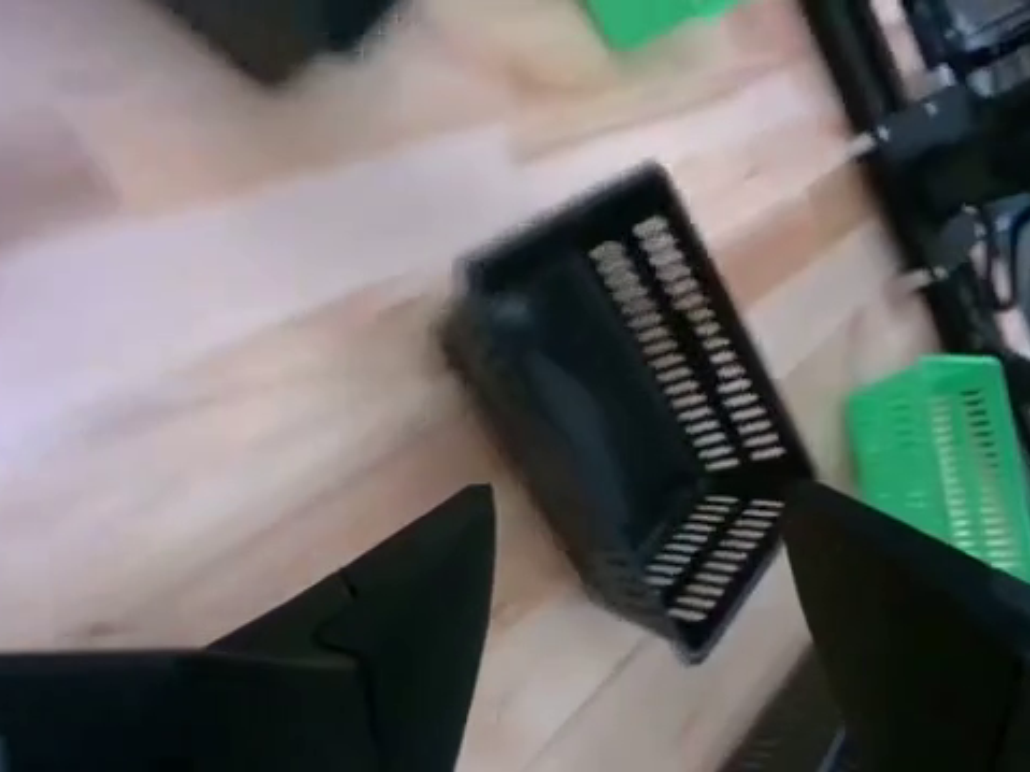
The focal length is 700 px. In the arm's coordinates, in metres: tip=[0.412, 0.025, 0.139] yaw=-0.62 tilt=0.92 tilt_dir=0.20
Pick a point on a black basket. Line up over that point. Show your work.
Black basket: pixel (601, 351)
Spot straight below the gripper: (303, 550)
Offset right in the picture ~ 0.117 m
Offset up in the picture ~ 0.088 m
Picture right, in the arm's axes = (cos(yaw), sin(yaw)) = (cos(-0.62), sin(-0.62)) = (0.814, -0.581)
Picture up, in the arm's axes = (-sin(yaw), cos(yaw)) = (0.581, 0.814)
Move = offset right * picture right + offset up * picture up = 0.117 * (0.814, -0.581) + 0.088 * (0.581, 0.814) = (0.146, 0.004) m
New position = tip + move = (0.412, 0.025) + (0.146, 0.004) = (0.558, 0.029) m
Distance to move = sqrt(0.146**2 + 0.004**2) = 0.146 m
Lined up before moving (within 0.02 m)? 0.146 >= 0.02, so no
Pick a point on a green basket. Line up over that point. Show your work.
Green basket: pixel (930, 418)
Spot straight below the gripper: (303, 550)
Offset right in the picture ~ 0.313 m
Offset up in the picture ~ 0.080 m
Picture right, in the arm's axes = (cos(yaw), sin(yaw)) = (cos(-0.62), sin(-0.62)) = (0.814, -0.581)
Picture up, in the arm's axes = (-sin(yaw), cos(yaw)) = (0.581, 0.814)
Move = offset right * picture right + offset up * picture up = 0.313 * (0.814, -0.581) + 0.080 * (0.581, 0.814) = (0.301, -0.117) m
New position = tip + move = (0.412, 0.025) + (0.301, -0.117) = (0.713, -0.092) m
Distance to move = sqrt(0.301**2 + (-0.117)**2) = 0.323 m
Lined up before moving (within 0.02 m)? 0.323 >= 0.02, so no
